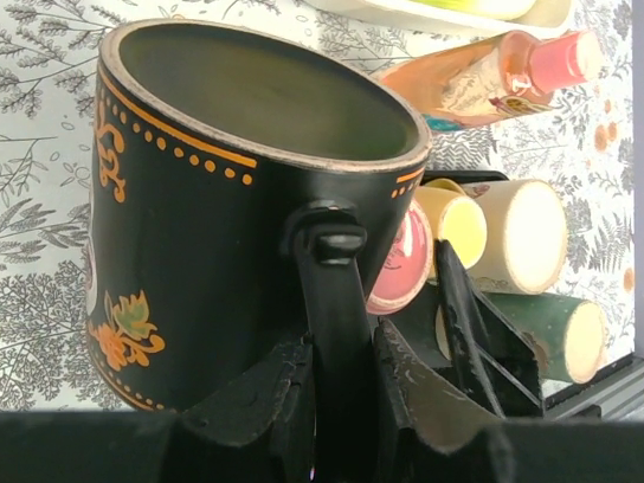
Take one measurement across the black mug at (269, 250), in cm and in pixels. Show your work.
Actual size ~ 8.7 cm
Endpoints: (91, 218), (379, 270)
Size in pixels = sqrt((379 - 91)**2 + (270 - 218)**2) = 293 px
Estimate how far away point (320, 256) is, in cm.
12.1
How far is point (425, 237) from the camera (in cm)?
34.7
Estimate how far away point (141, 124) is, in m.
0.120
